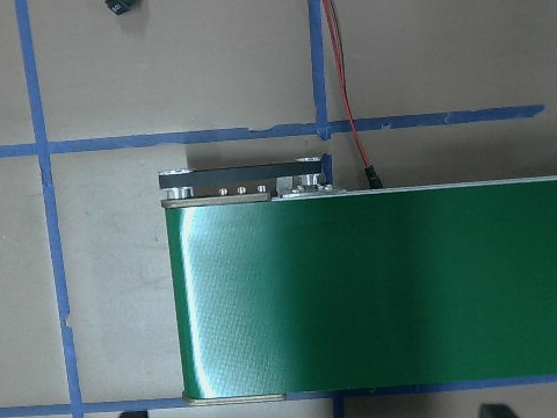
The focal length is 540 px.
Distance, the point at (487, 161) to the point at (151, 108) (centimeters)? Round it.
29 centimeters
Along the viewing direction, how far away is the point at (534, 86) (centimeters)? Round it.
45 centimeters
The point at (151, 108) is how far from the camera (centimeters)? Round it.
45 centimeters
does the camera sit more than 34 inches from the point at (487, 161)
no
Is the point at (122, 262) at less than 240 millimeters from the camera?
no
